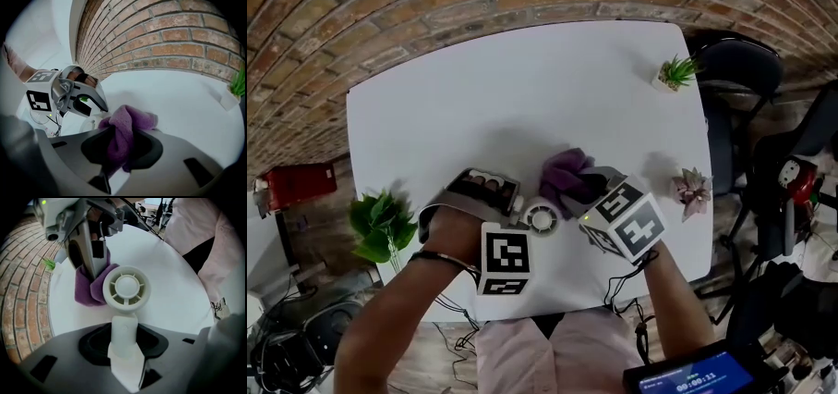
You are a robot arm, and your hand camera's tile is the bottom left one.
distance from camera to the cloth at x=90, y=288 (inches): 3.3
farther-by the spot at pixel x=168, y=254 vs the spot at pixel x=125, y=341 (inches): 2.1
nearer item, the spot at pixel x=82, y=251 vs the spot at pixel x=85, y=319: spot at pixel x=82, y=251
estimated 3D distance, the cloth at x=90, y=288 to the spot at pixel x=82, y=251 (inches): 2.1
